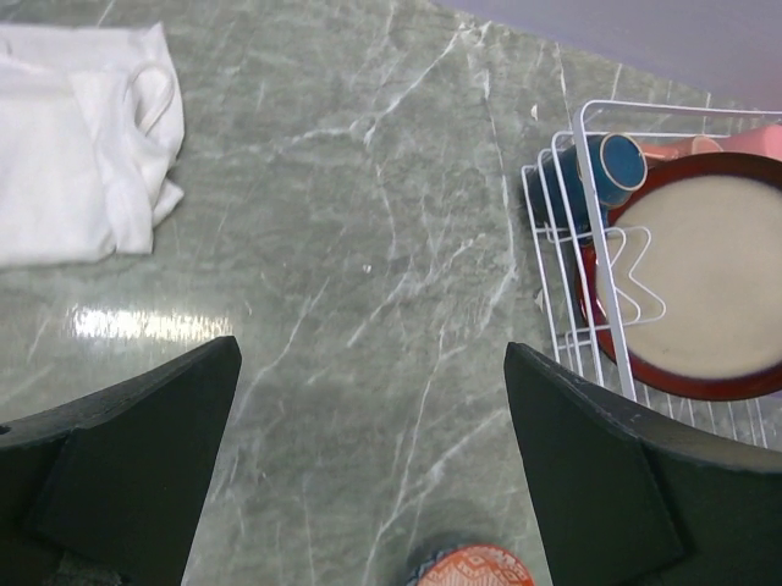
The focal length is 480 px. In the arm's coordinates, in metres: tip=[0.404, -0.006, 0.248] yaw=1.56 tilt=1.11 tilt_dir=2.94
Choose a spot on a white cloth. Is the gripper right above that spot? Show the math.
White cloth: pixel (102, 86)
Spot straight below the gripper: (269, 373)
Offset right in the image ≈ -0.131 m
Offset up in the image ≈ 0.191 m
Image right, in the arm's axes = (cos(yaw), sin(yaw)) = (cos(1.56), sin(1.56)) = (0.011, 1.000)
Image up, in the arm's axes = (-sin(yaw), cos(yaw)) = (-1.000, 0.011)
Move = offset right × image right + offset up × image up = -0.131 × (0.011, 1.000) + 0.191 × (-1.000, 0.011) = (-0.192, -0.129) m
New position = tip + move = (0.404, -0.006) + (-0.192, -0.129) = (0.212, -0.135) m
Length of the move = √((-0.192)² + (-0.129)²) = 0.231 m
Lined up (within 0.02 m)? 0.231 ≥ 0.02, so no
